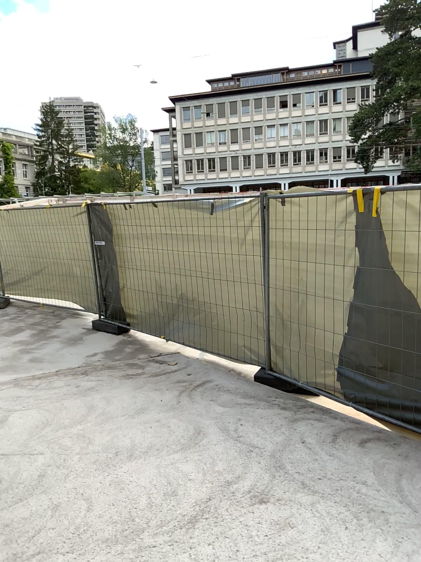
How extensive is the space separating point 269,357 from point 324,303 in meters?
0.95

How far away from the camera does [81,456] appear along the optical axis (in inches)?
128

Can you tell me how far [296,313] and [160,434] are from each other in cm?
183

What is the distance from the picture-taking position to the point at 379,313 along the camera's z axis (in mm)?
3719

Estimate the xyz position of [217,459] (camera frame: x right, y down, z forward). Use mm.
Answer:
(38, 1197, 3121)

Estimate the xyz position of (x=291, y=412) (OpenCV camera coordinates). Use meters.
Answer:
(0.66, 1.10, 3.87)

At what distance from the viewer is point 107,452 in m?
3.30

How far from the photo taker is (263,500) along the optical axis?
262 cm

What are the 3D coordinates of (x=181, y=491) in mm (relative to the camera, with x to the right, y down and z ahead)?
(-173, 1246, 2744)

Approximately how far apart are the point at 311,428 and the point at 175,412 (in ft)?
3.78

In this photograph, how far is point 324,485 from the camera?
2.74 metres

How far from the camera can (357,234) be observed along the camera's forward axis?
375 cm

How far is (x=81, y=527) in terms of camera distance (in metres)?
2.46

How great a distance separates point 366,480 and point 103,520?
59.9 inches

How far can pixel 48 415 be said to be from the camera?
409 centimetres

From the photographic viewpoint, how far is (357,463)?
297cm

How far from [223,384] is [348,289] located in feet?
5.13
